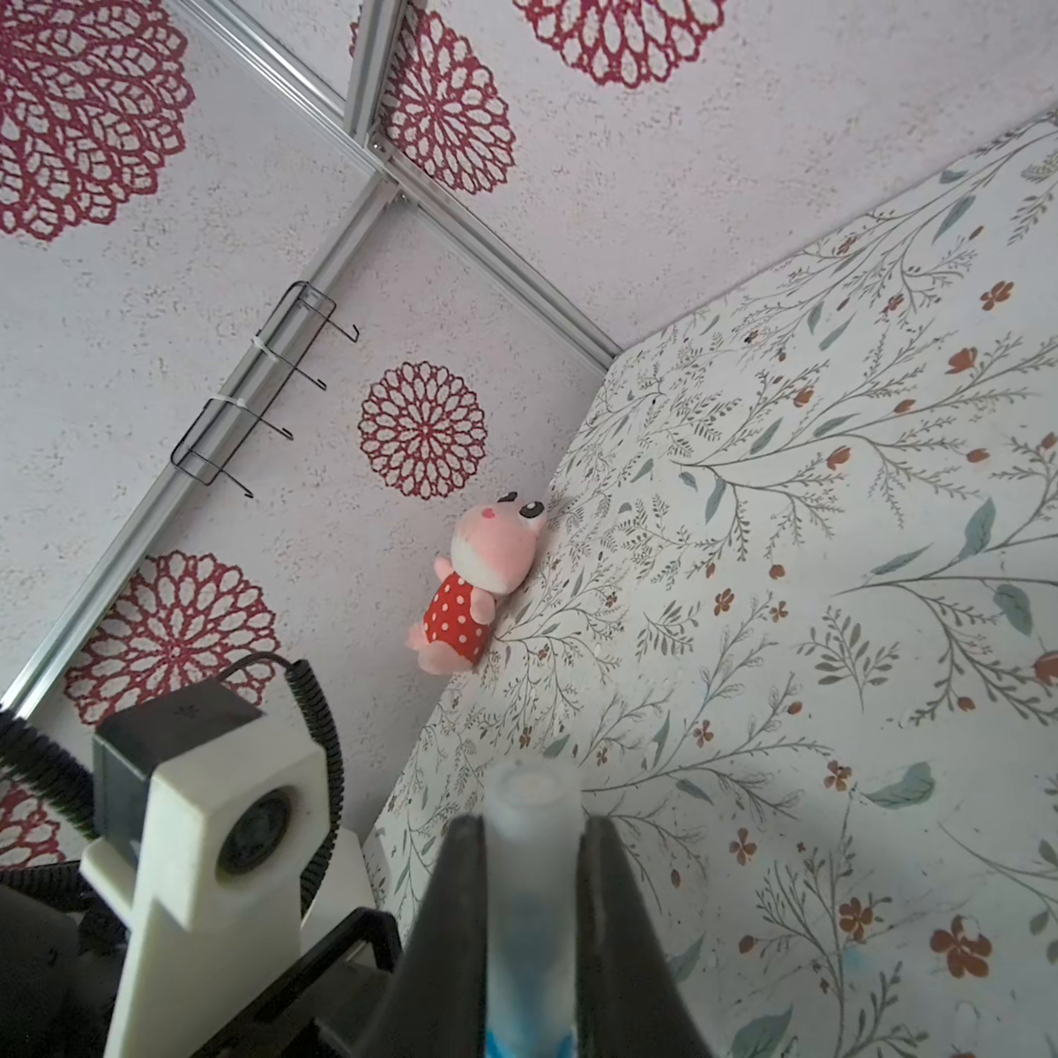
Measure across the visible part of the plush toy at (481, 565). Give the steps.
True size ≈ 19.2 cm
Opposite edges: (424, 669), (517, 501)
Size in pixels = √((517 - 424)² + (669 - 501)²) = 192 px
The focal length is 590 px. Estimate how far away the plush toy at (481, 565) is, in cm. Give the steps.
Depth = focal length × true size / size in pixels = 590 × 19.2 / 192 = 59.0 cm
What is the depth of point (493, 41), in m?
0.557
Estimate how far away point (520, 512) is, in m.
0.645
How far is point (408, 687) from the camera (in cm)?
75.4
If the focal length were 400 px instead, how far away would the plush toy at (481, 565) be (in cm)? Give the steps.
Depth = focal length × true size / size in pixels = 400 × 19.2 / 192 = 40.0 cm
